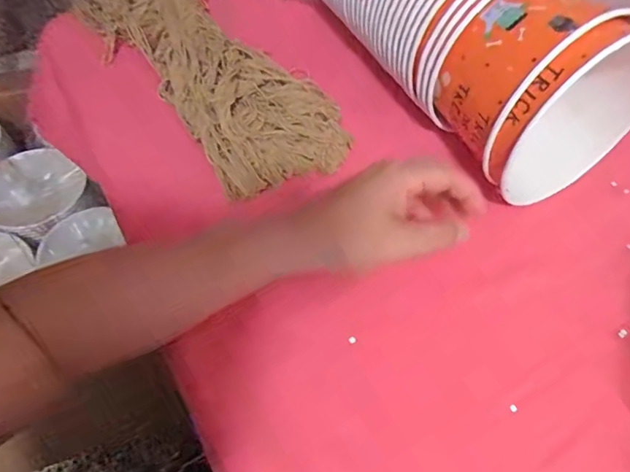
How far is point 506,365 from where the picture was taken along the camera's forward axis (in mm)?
360

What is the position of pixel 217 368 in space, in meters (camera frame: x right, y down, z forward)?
(-0.069, 0.095, 0.351)

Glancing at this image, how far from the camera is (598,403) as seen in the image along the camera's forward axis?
0.35 m

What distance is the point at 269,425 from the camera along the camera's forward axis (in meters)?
0.35

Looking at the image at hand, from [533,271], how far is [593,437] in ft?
0.45

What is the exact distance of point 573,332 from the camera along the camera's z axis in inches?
14.90

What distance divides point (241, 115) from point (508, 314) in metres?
0.29

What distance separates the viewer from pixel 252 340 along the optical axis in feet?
1.17

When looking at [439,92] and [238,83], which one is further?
[238,83]

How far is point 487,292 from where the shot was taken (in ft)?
1.26

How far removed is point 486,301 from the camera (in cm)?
38.1

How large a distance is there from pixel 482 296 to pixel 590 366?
0.10 meters

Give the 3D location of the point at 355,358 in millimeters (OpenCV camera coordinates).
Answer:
(31, 91, 355)

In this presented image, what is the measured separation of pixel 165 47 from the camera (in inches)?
20.45

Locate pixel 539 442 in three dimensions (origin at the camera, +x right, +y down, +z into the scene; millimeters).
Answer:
(160, 148, 333)

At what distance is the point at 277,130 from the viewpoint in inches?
17.62

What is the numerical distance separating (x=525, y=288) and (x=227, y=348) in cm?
24.6

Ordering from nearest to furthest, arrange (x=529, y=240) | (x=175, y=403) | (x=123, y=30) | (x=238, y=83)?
1. (x=175, y=403)
2. (x=529, y=240)
3. (x=238, y=83)
4. (x=123, y=30)

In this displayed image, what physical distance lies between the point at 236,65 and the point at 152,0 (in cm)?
14.5

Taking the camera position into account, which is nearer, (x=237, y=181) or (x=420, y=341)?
(x=420, y=341)

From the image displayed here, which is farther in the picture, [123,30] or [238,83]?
[123,30]

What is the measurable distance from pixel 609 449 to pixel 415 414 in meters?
0.14

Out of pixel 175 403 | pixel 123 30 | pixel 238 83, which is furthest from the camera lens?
pixel 123 30
